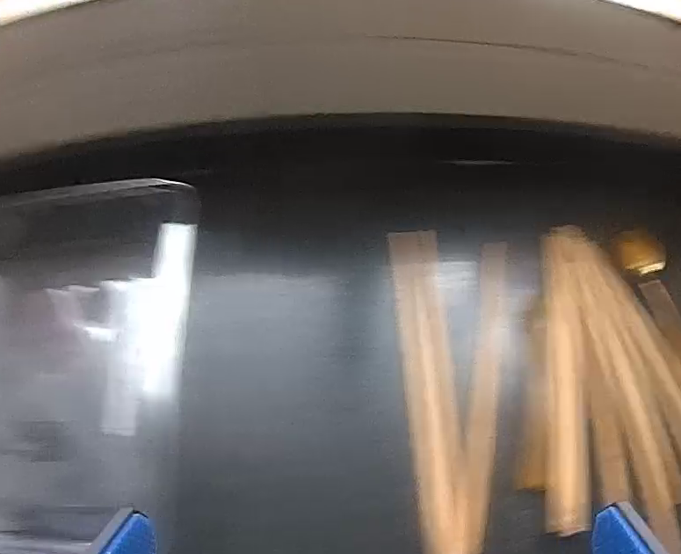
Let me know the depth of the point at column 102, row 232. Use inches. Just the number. 15.7
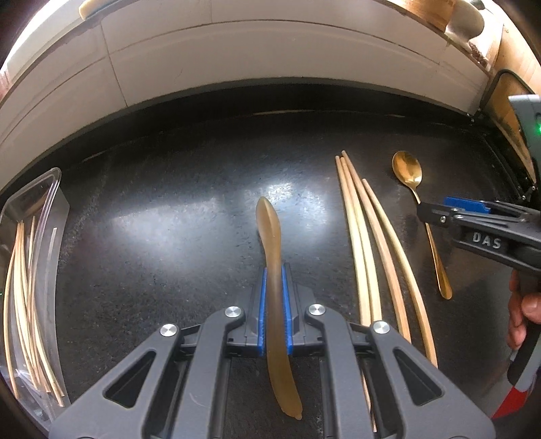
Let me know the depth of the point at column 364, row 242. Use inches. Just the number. 5.7
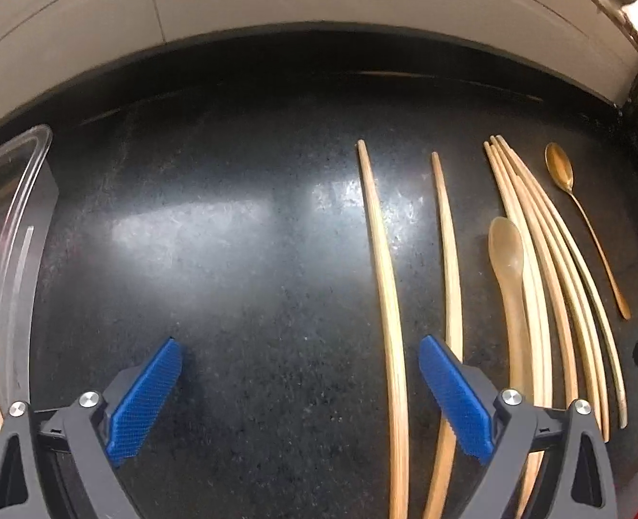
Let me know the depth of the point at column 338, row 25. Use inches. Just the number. 6.8
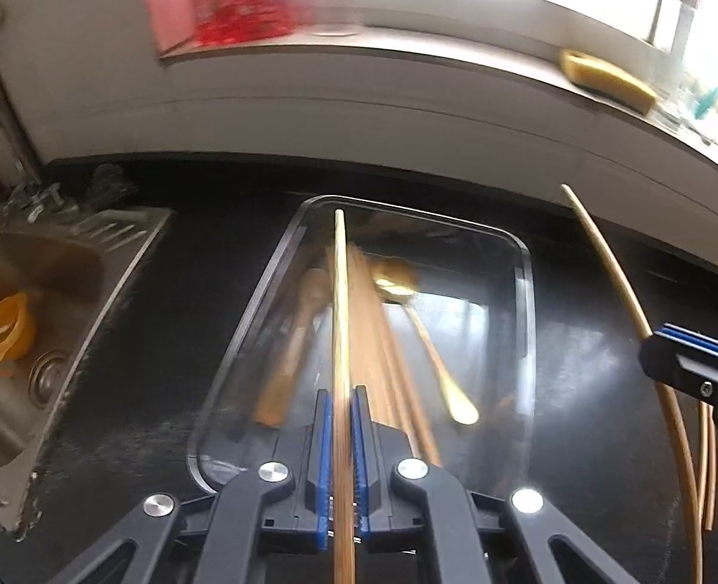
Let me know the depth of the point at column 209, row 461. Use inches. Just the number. 7.8
